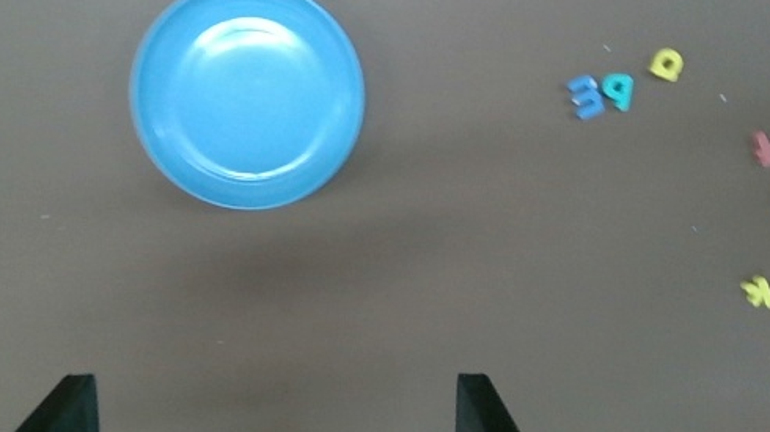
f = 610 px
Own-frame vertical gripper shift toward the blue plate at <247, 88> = up
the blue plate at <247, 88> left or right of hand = left
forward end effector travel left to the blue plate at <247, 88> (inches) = 15.1
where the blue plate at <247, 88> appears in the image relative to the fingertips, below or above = above
